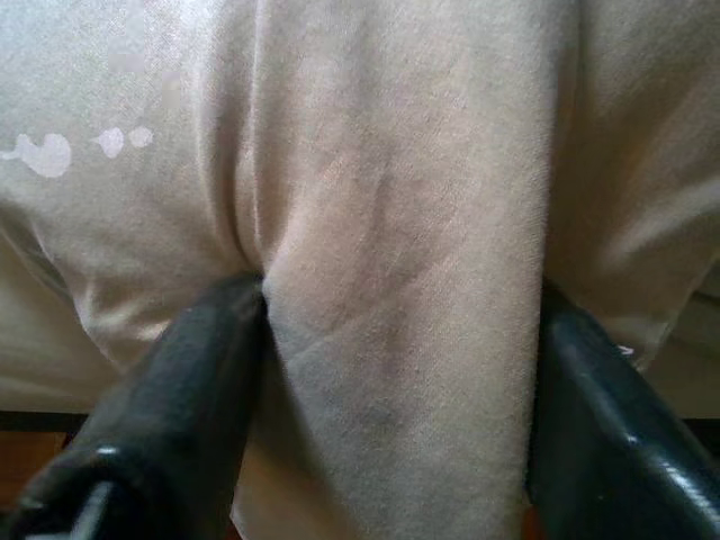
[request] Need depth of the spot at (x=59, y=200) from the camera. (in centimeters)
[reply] around 9.6 centimeters
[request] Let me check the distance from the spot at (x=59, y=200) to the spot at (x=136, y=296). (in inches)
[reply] around 1.0 inches
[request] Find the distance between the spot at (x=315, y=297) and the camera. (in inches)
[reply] around 3.1 inches
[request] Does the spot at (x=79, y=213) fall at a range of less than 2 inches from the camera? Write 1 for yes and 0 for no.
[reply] 0
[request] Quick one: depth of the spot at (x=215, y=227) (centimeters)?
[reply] around 9.0 centimeters
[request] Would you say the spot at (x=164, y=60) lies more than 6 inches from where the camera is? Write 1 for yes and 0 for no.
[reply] 0
